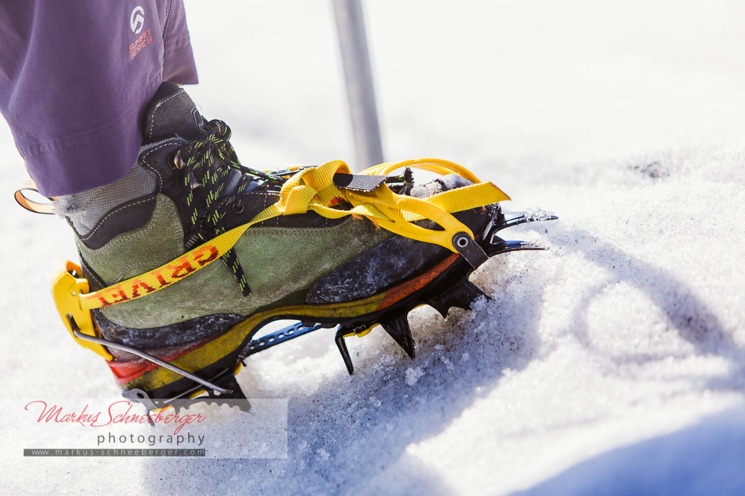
the yellow strap buckle at (72, 306) overall length: 2.6 in
3D distance between the yellow strap buckle at (72, 306) and the yellow crampon strap at (321, 203): 6.9 in
the boot tongue at (171, 115) / the crampon spike at (510, 246) distance: 9.3 in
the mountaineering boot at (258, 254) length: 12.1 in
